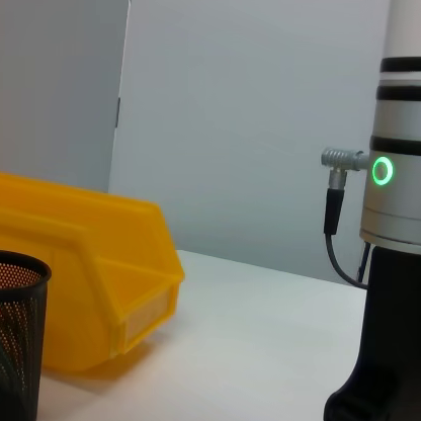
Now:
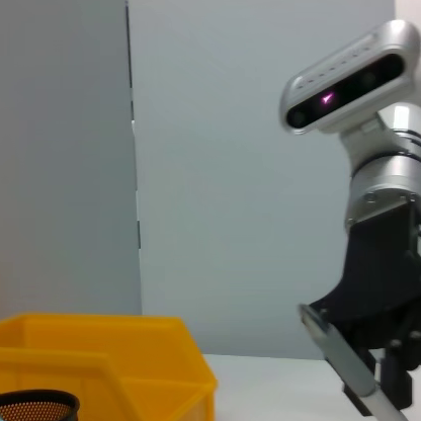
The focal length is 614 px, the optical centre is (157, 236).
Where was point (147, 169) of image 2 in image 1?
[139, 43]
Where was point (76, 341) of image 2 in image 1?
[44, 210]
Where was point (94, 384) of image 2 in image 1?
[65, 255]
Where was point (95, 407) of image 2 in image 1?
[62, 279]
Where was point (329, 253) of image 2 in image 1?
[309, 167]
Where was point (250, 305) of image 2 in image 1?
[219, 206]
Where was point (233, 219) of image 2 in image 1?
[220, 114]
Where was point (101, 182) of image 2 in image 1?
[90, 47]
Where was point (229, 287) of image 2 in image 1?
[201, 185]
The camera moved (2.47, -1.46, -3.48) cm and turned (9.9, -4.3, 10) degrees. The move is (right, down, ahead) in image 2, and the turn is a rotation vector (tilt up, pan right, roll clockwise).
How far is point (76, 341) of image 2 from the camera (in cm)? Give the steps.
Same point in image 1: (44, 210)
Lens distortion: small
Corrected for the turn = (44, 210) rotated by (-9.9, 4.3, -10) degrees = (97, 332)
Parallax in x = 97 - 76 = 21 px
Pixels from centre = 97 - 157 = -60 px
Depth = (focal length · move right - pixels from centre · move ahead) / parallax = (614 · 2.47 - (-60) · (-3.48)) / 21 = (1516.58 - 208.8) / 21 = 1307.78 / 21 = 62.3 cm
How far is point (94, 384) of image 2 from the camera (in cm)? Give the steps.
Same point in image 1: (65, 255)
Lens distortion: small
Corrected for the turn = (65, 255) rotated by (-9.9, 4.3, -10) degrees = (124, 374)
Parallax in x = 124 - 94 = 30 px
Pixels from centre = 124 - 157 = -33 px
Depth = (focal length · move right - pixels from centre · move ahead) / parallax = (614 · 2.47 - (-33) · (-3.48)) / 30 = (1516.58 - 114.84) / 30 = 1401.74 / 30 = 46.7 cm
